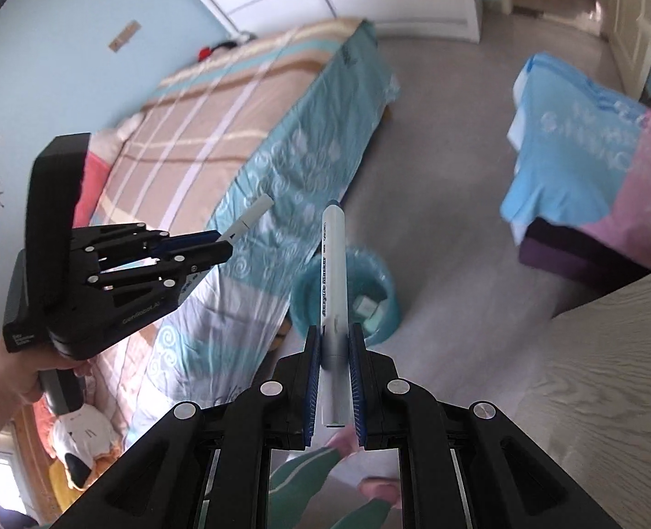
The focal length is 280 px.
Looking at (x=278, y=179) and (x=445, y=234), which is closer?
(x=278, y=179)

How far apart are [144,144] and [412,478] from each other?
1.43 metres

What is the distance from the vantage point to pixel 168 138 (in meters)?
0.89

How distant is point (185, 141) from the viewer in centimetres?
79.7

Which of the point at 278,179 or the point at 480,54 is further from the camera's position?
the point at 480,54

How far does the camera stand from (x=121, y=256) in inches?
6.39

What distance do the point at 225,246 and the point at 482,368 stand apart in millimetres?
748

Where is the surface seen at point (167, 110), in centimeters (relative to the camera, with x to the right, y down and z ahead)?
(-74.9, -72.3, 102.7)

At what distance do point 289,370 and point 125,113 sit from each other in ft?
6.56

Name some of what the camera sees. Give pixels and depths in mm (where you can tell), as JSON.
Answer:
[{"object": "blue-lined bin", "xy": [379, 319]}, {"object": "white marker", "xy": [331, 287], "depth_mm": 136}]

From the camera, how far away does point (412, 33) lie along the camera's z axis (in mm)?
1125

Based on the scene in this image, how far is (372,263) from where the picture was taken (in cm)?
59.3

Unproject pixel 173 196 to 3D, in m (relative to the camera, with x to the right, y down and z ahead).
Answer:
(-0.440, -0.196, 0.713)

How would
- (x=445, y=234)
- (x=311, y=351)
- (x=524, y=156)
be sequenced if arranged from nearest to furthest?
(x=311, y=351), (x=524, y=156), (x=445, y=234)

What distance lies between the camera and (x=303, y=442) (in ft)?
0.21

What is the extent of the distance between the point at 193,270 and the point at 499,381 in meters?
0.79

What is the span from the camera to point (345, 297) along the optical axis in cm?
13.5

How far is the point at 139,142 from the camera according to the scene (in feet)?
3.54
